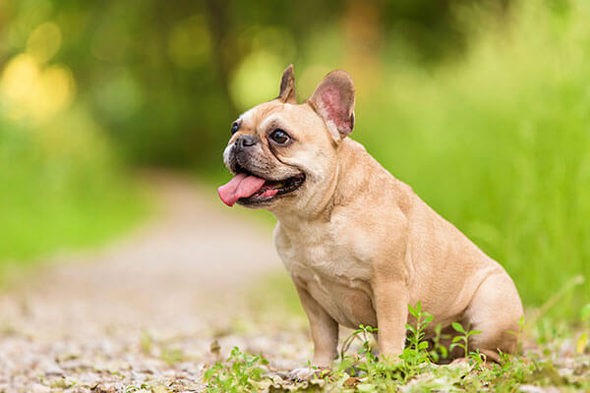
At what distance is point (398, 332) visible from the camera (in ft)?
10.0

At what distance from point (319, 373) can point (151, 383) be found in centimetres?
73

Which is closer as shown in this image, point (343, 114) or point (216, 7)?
point (343, 114)

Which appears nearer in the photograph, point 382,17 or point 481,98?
point 481,98

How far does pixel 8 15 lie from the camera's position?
39.1ft

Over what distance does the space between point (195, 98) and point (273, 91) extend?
9.70ft

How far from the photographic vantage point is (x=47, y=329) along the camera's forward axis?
5.44 m

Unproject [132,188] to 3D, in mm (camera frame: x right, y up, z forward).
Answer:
(-4041, 208, 17828)

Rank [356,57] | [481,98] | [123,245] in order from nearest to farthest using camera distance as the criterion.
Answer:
[481,98] → [123,245] → [356,57]

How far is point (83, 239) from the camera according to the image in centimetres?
1091

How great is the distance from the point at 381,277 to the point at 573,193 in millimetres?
2569

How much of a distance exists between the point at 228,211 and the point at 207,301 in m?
9.25

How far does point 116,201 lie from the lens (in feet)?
49.2

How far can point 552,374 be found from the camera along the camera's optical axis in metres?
2.67

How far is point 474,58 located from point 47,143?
30.2 ft

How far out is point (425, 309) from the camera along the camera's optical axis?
11.0ft

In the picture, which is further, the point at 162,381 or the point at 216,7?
the point at 216,7

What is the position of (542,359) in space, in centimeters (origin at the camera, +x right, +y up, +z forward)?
(135, -89, 393)

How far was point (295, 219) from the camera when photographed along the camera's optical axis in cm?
314

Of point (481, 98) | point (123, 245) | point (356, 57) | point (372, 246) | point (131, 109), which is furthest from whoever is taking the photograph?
point (131, 109)

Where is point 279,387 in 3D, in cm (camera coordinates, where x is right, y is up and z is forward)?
(-6, -74, 279)

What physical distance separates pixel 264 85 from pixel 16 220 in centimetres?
2165

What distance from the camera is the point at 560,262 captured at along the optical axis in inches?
197
